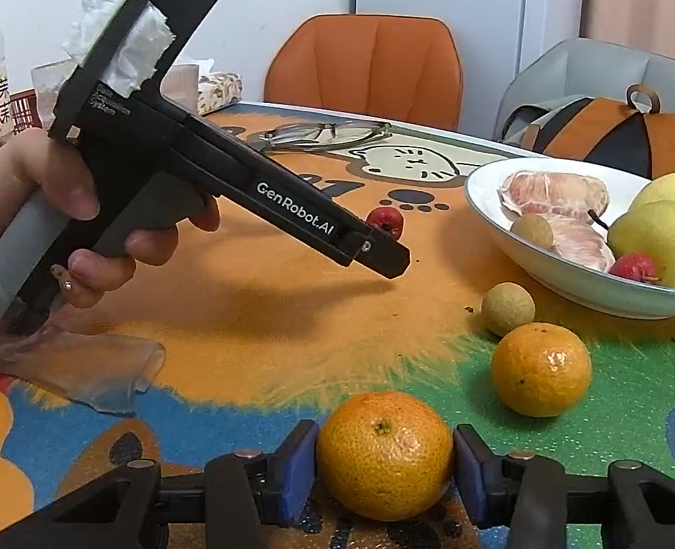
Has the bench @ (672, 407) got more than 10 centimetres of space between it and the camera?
yes
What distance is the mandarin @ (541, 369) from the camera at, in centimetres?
16.4 centimetres
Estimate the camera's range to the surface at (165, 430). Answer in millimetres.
179 millimetres
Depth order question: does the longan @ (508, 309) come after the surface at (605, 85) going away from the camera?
no
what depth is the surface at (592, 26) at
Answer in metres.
1.225 metres
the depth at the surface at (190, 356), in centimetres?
21.8 centimetres
